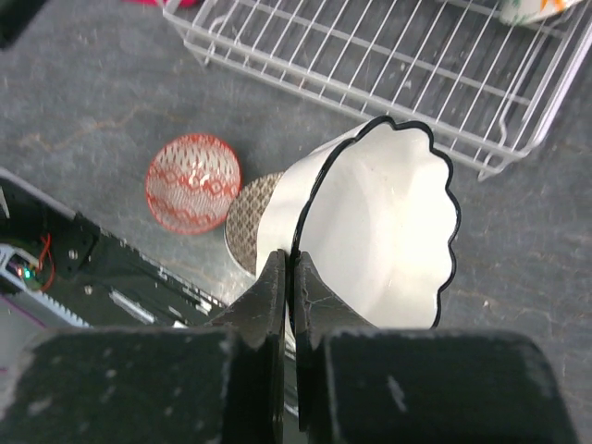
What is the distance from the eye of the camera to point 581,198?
397mm

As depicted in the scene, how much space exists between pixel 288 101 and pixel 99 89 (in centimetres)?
28.4

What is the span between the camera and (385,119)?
6.68 inches

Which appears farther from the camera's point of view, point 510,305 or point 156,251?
point 156,251

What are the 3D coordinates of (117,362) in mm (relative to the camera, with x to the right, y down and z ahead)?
(-16, 13, 32)

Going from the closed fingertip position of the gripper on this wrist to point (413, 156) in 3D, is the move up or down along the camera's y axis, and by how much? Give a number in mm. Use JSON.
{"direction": "up", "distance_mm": 53}

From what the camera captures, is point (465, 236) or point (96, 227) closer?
point (465, 236)

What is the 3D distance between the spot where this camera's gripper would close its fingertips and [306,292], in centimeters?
5.1

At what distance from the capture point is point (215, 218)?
0.442m

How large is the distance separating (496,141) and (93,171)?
0.526m

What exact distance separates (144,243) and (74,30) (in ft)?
1.168

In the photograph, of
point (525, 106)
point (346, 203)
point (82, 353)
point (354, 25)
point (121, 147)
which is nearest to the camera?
point (82, 353)

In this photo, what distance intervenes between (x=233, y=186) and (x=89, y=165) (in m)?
0.228

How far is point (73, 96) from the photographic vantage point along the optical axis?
52.8 centimetres

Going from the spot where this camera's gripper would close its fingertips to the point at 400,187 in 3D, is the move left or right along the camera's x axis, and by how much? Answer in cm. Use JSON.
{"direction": "right", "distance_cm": 6.3}

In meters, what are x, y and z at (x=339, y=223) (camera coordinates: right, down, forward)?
(0.023, 0.000, 0.191)

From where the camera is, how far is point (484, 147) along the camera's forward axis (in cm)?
32.4

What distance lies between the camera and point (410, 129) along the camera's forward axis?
0.184 metres

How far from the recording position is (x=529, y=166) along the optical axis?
0.410 m

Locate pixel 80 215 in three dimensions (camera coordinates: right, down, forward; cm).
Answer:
(-29.9, -1.1, 49.7)

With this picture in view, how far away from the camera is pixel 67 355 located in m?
0.033

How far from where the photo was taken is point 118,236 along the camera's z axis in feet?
1.585

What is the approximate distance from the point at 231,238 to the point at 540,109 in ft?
1.259

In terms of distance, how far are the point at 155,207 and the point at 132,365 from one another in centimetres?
42.0

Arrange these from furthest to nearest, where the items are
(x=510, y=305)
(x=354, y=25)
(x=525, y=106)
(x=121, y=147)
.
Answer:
1. (x=121, y=147)
2. (x=354, y=25)
3. (x=525, y=106)
4. (x=510, y=305)

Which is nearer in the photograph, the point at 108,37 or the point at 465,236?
the point at 465,236

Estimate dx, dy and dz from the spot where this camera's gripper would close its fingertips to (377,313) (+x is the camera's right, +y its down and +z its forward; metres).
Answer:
(0.050, 0.036, 0.061)
